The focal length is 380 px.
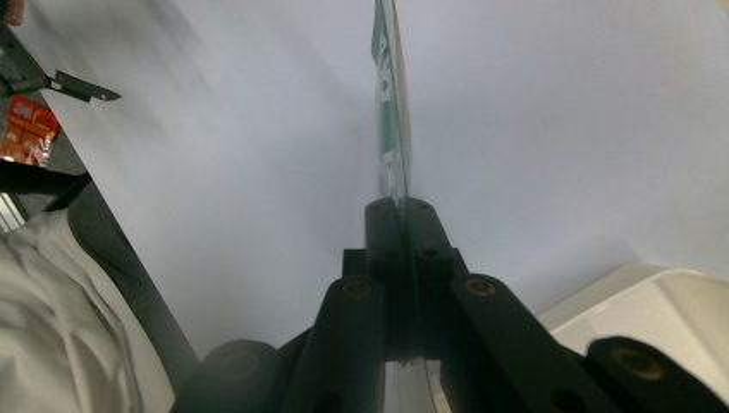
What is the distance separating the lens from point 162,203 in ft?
1.13

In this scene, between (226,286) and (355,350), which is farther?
(226,286)

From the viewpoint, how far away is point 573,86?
0.28 m

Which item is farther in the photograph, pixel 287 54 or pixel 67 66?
pixel 67 66

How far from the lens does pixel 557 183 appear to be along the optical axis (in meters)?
0.29

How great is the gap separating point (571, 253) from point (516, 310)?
10.24 inches

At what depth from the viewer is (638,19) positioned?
27.2cm

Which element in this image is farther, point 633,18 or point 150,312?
point 150,312

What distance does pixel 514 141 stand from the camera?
0.29 meters

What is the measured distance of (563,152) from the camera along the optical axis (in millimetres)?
284

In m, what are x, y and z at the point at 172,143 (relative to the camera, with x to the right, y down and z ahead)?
(-0.173, -0.057, 0.338)

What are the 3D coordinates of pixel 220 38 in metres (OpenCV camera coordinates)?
(-0.124, -0.146, 0.324)

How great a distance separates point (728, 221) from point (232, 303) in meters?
0.40

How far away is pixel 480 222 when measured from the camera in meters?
0.30

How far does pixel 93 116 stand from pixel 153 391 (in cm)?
34.4

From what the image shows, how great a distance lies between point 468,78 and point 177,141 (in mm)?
258

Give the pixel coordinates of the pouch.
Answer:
(392, 112)

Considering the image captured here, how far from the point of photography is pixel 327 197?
316 millimetres
